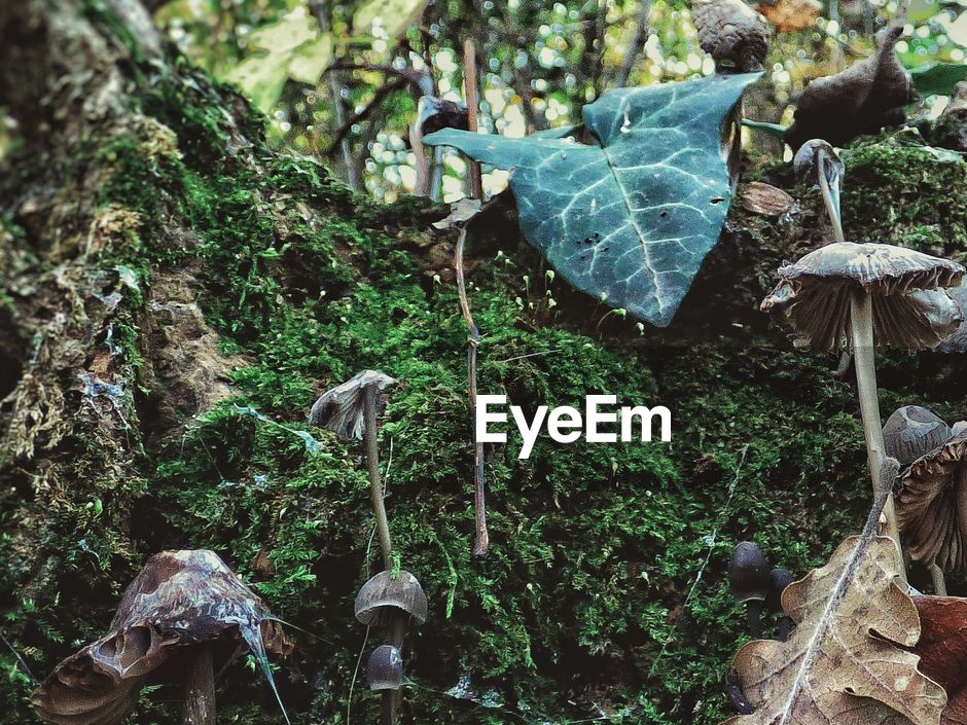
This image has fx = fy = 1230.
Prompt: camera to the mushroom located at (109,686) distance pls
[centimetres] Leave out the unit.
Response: 20.4

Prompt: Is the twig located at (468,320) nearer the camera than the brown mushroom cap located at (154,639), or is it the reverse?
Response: brown mushroom cap

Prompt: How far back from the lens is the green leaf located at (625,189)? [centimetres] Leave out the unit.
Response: 27.9

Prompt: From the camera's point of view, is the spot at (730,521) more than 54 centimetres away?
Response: No.

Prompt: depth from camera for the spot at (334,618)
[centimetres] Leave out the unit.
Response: 24.1

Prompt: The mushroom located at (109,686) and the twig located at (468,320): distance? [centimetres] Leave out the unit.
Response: 10.5

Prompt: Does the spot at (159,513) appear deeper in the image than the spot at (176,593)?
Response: Yes.

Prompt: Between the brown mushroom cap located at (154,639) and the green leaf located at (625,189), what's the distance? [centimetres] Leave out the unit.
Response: 14.1

